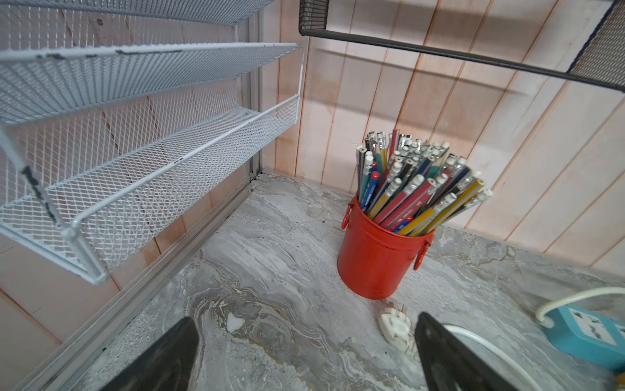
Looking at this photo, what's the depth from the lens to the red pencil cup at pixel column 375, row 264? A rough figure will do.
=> 10 inches.
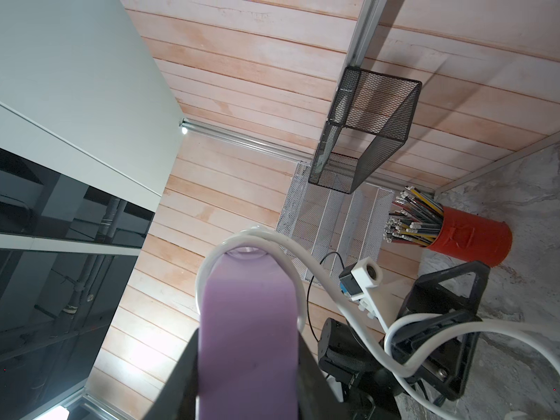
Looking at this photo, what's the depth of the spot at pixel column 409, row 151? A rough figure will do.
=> 27 inches.
